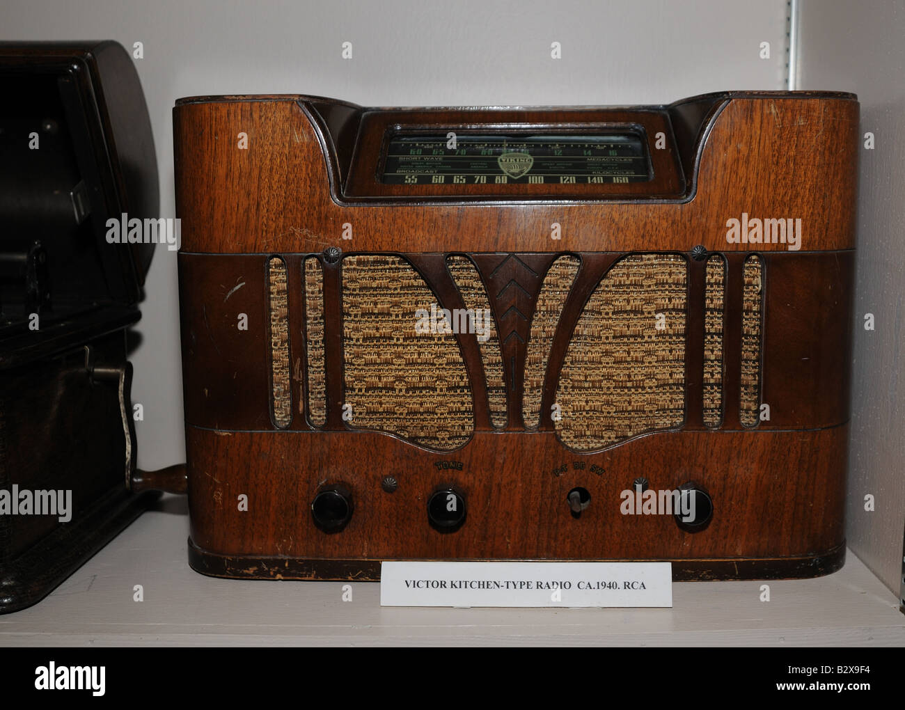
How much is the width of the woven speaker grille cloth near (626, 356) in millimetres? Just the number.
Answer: 79
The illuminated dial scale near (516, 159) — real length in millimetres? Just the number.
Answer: 183
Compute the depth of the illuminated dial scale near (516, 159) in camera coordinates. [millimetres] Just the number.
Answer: 907
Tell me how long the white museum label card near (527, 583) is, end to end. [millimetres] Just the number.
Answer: 192
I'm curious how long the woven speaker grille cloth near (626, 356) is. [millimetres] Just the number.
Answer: 138
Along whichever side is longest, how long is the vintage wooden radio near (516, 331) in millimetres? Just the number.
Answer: 441
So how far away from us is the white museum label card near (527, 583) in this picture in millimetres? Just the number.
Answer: 866
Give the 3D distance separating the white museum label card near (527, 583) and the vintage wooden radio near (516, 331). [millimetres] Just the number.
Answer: 167
